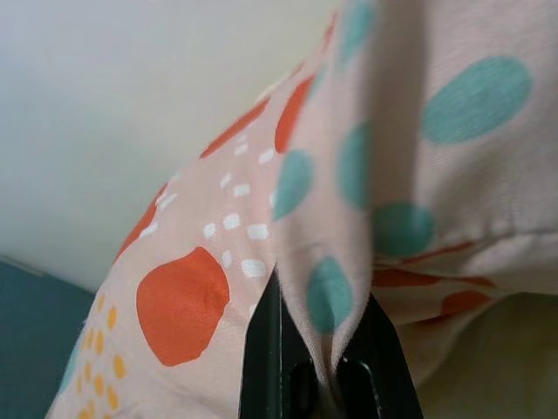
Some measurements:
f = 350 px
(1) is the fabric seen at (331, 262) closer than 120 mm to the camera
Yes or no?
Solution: yes
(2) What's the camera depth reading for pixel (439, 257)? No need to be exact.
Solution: That's 78 mm.
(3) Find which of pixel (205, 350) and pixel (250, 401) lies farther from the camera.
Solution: The farther one is pixel (205, 350).
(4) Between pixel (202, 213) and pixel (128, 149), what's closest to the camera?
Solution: Pixel (202, 213).
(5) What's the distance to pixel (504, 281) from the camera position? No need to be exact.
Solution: It's 83 mm away.
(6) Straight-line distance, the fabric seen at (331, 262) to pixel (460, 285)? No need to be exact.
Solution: I get 46 mm.
